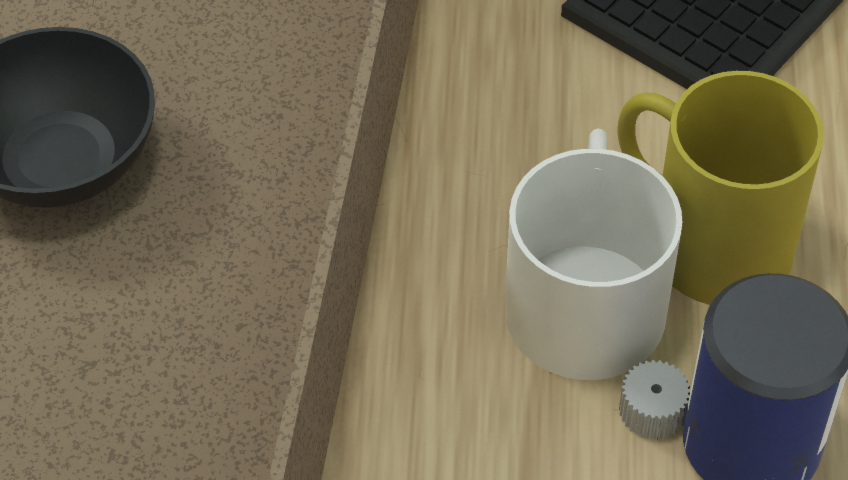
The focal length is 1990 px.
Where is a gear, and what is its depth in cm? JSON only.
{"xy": [654, 399], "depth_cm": 105.1}
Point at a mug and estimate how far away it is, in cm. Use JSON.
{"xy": [737, 148], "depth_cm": 112.1}
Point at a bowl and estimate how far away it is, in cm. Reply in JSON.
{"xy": [69, 115], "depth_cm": 118.7}
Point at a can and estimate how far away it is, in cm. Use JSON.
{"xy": [766, 380], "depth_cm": 95.5}
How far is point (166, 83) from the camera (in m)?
1.208
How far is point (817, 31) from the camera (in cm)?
123.4
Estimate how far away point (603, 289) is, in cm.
101.5
